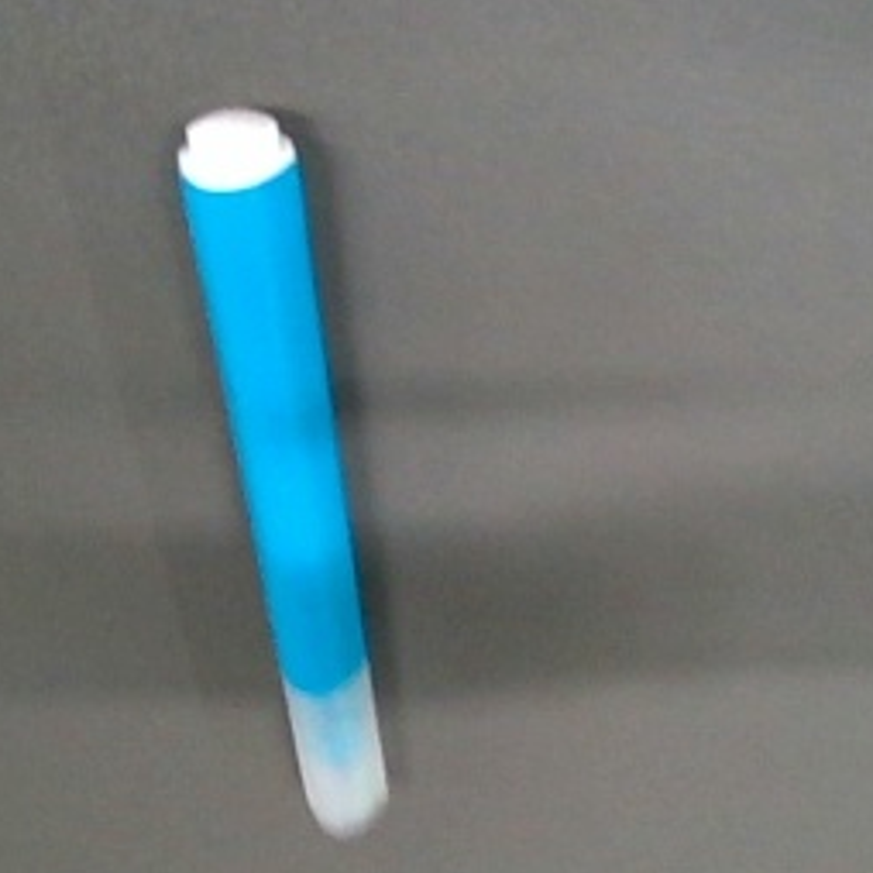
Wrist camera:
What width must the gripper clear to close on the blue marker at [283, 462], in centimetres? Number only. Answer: 1.6
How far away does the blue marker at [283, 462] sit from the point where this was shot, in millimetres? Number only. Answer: 200
